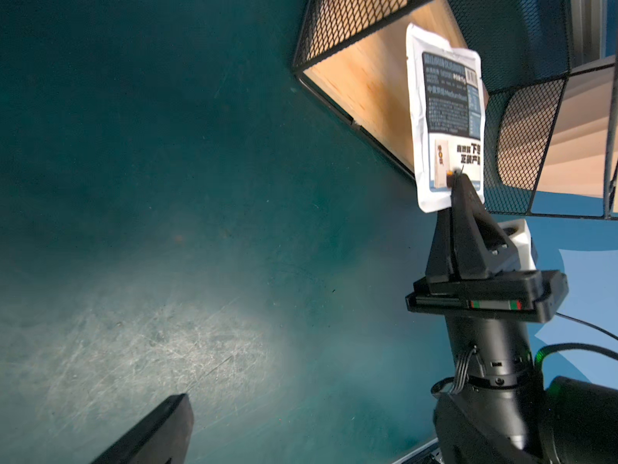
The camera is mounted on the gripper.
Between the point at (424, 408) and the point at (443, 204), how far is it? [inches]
roughly 16.4 inches

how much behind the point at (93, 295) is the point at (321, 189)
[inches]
roughly 3.3 inches

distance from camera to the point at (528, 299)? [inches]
roughly 5.9 inches

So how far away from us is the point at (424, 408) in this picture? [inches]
roughly 17.5 inches

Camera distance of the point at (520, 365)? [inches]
roughly 6.9 inches

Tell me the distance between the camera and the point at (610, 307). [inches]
roughly 21.0 inches

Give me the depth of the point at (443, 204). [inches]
roughly 7.7 inches

